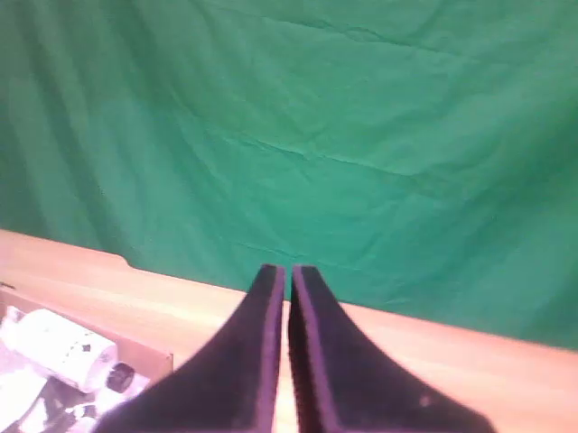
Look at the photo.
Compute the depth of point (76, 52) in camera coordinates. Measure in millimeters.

952mm

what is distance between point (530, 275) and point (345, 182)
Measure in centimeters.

43cm

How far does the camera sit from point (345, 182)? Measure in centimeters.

95cm

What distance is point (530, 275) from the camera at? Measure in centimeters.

93cm

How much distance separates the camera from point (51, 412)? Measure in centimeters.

51cm

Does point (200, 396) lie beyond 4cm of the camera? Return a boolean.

True

